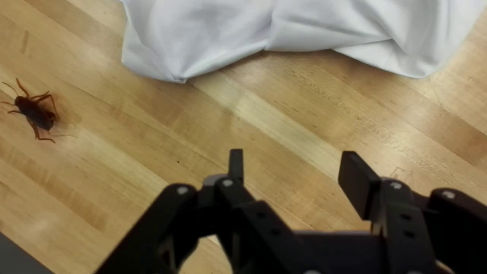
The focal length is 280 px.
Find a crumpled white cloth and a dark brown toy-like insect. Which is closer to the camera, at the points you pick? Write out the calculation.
Crumpled white cloth: at (213, 34), depth ≈ 24.7 cm
Dark brown toy-like insect: at (35, 113), depth ≈ 30.6 cm
Depths: 24.7 < 30.6
Answer: crumpled white cloth
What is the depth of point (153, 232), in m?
0.09
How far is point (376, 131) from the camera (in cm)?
25.5
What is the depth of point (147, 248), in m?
0.08
